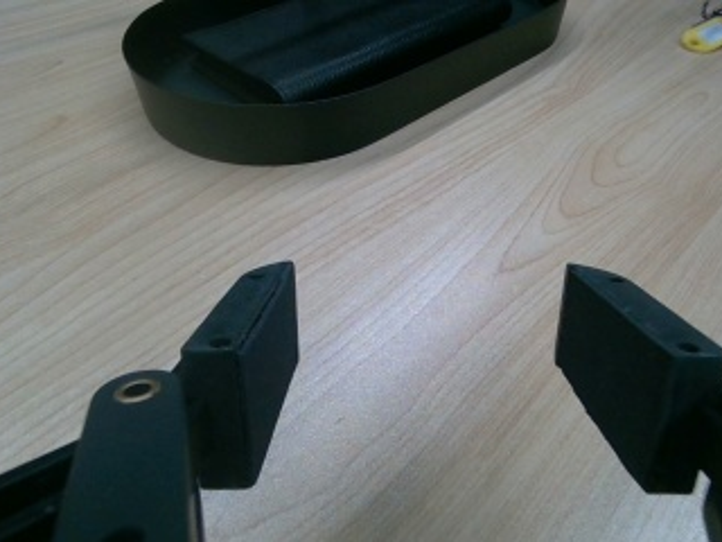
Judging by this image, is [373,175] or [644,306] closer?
[644,306]

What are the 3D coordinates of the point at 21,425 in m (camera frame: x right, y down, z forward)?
(-0.099, 0.045, 0.146)

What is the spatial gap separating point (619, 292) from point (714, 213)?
166 mm

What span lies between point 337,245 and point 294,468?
0.088 m

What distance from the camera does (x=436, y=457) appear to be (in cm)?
13.9

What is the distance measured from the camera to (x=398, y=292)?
17.9 centimetres

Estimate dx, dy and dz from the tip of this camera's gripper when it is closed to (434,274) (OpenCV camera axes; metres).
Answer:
(0.013, -0.006, 0.072)

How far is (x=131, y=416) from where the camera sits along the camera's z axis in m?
0.062

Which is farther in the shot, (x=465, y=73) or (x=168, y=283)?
(x=465, y=73)

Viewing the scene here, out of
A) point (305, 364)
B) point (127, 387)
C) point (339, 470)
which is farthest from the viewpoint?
point (305, 364)

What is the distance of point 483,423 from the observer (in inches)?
5.72

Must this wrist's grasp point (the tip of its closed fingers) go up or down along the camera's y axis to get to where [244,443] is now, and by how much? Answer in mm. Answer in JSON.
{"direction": "down", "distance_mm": 18}

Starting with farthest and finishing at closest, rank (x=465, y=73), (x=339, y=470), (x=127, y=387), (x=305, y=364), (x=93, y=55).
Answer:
(x=93, y=55), (x=465, y=73), (x=305, y=364), (x=339, y=470), (x=127, y=387)

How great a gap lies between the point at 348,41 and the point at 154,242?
0.501 ft

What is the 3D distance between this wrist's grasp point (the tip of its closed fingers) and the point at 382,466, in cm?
5.4

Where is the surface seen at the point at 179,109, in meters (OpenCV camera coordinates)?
(-0.080, -0.071, 0.219)

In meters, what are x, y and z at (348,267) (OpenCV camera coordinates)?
(-0.004, -0.001, 0.187)

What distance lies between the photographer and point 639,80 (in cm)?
28.6

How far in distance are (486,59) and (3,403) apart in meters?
0.263

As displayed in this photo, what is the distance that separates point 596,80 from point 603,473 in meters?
0.239

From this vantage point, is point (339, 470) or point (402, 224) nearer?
point (339, 470)

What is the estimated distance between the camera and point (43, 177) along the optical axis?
0.731ft

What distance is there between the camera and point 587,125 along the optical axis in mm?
253

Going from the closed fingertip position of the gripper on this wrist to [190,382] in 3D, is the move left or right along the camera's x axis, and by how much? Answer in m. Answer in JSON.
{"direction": "left", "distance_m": 0.039}

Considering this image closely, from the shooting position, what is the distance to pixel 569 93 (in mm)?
274

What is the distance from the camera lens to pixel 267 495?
132mm

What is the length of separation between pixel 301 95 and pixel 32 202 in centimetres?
12.6
